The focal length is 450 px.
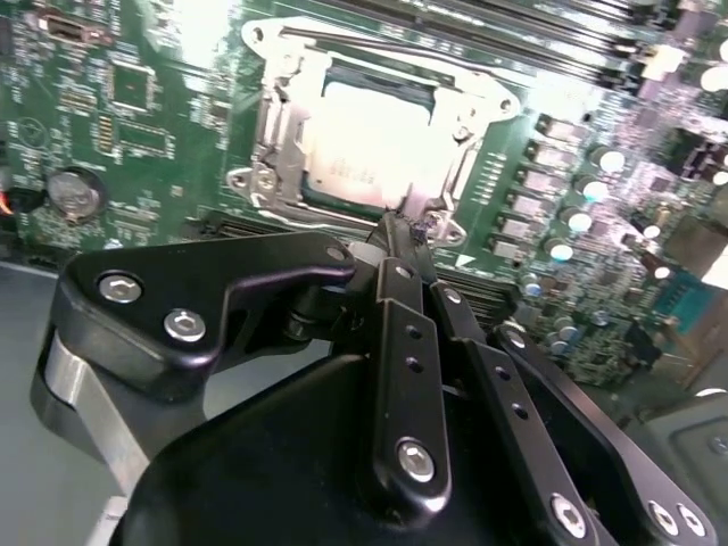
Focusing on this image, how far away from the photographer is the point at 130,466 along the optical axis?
64mm

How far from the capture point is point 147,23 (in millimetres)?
160

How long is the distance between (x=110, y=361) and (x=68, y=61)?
15.3 cm

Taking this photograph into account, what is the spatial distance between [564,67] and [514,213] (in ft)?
0.19

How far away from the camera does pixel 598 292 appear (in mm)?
208

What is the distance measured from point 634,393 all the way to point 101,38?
0.28 metres

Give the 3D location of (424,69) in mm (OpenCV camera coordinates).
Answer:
(22, -72, 161)

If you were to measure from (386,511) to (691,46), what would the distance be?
18.5 centimetres

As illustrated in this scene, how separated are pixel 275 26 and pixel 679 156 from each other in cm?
15.8

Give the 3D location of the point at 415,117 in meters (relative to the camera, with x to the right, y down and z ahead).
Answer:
(0.020, -0.056, 0.166)

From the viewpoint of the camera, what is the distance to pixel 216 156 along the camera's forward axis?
18.2 centimetres

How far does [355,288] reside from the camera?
11.3cm

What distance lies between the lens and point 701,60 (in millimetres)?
158

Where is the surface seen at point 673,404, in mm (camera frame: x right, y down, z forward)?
(134, 58, 191)

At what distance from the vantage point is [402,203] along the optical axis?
0.18 meters

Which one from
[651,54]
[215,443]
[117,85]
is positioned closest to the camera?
[215,443]

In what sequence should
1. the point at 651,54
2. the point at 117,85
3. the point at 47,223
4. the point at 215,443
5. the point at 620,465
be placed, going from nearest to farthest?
the point at 215,443, the point at 620,465, the point at 651,54, the point at 117,85, the point at 47,223

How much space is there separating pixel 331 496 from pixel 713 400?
183mm

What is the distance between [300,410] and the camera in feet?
0.24

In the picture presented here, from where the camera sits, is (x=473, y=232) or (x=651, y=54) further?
(x=473, y=232)

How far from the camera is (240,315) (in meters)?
0.09

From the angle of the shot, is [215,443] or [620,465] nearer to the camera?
[215,443]

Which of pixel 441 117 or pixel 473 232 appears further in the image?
pixel 473 232
